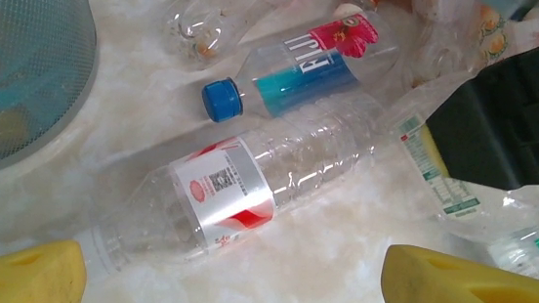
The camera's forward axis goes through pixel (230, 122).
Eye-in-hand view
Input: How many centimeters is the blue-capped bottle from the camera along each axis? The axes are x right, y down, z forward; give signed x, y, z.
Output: (9.1, -5.3, 29.6)
